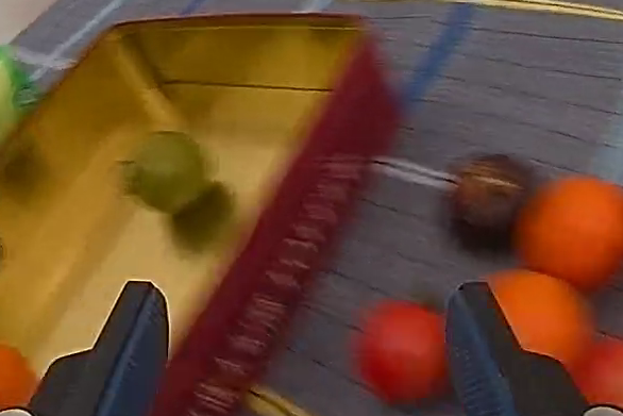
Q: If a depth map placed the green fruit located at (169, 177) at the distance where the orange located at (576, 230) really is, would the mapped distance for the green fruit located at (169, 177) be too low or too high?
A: Too low
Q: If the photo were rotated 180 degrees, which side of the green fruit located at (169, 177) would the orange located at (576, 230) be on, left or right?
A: Left
